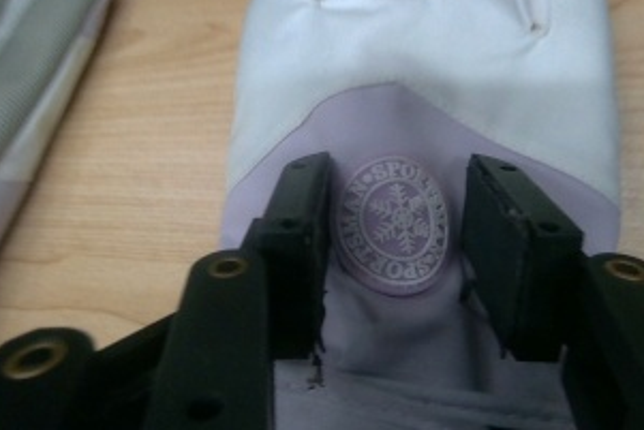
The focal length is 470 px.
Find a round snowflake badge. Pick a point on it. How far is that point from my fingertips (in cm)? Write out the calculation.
Where the fingertips would meet: at (389, 200), depth ≈ 11.2 cm
Round snowflake badge: at (392, 225), depth ≈ 9.6 cm
Ahead = object depth - fingertip depth = 9.6 - 11.2 = -1.6 cm
Right of the fingertips ≈ -0.1 cm
Down from the fingertips ≈ 0.4 cm
Straight-line distance = √(ahead² + right² + down²) = √((-1.6)² + (-0.1)² + 0.4²) = 1.7 cm
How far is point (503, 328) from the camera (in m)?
0.08
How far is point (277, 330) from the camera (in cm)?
7.6
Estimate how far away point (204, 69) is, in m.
0.18
